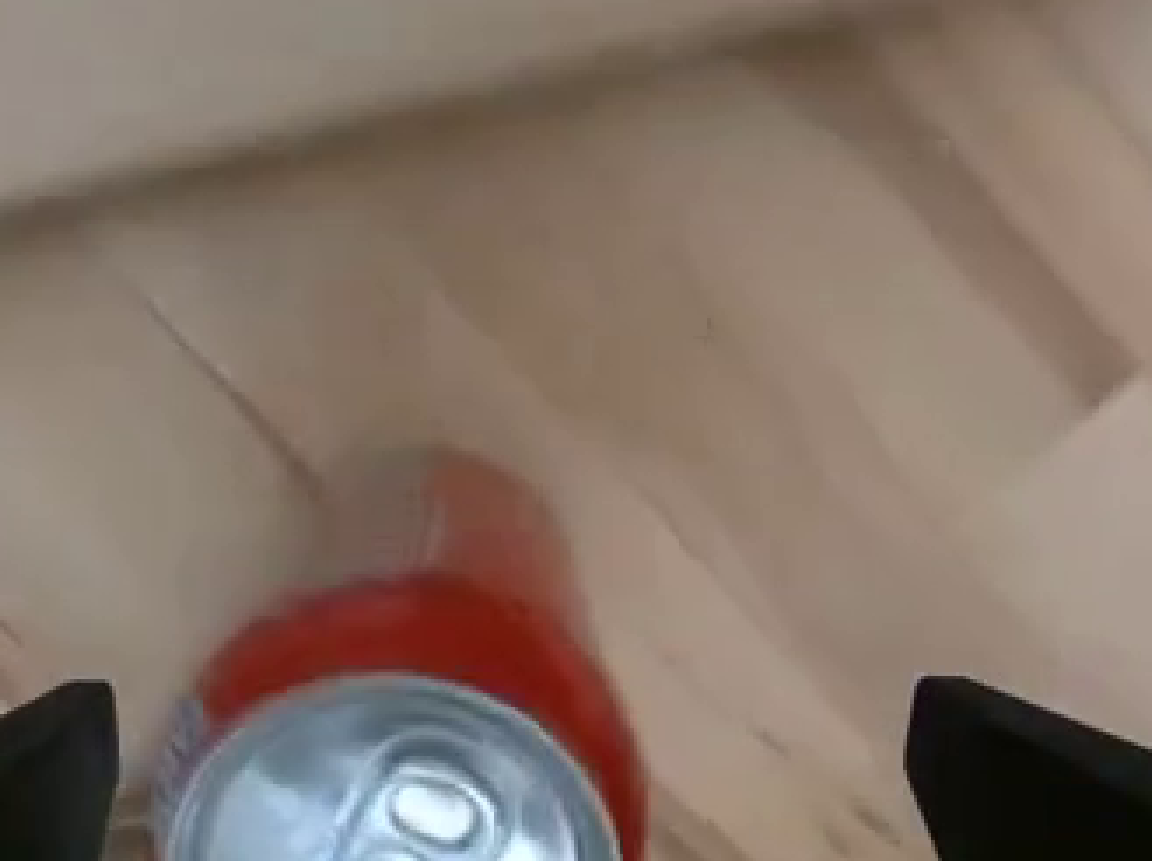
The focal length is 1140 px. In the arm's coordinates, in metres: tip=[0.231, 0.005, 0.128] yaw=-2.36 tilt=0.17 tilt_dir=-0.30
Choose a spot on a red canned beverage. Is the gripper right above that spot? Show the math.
Red canned beverage: at (400, 796)
Spot straight below the gripper: (525, 637)
Gap right in the image ≈ -0.014 m
Gap up in the image ≈ -0.016 m
Image right, in the arm's axes = (cos(yaw), sin(yaw)) = (cos(-2.36), sin(-2.36)) = (-0.710, -0.704)
Image up, in the arm's axes = (-sin(yaw), cos(yaw)) = (0.704, -0.710)
Move = gap right × image right + gap up × image up = -0.014 × (-0.710, -0.704) + (-0.016) × (0.704, -0.710) = (-0.001, 0.021) m
Goal = tip + move = (0.231, 0.005) + (-0.001, 0.021) = (0.230, 0.026) m
Distance to move = √((-0.001)² + 0.021²) = 0.021 m
Lined up (within 0.02 m)? 0.021 ≥ 0.02, so no
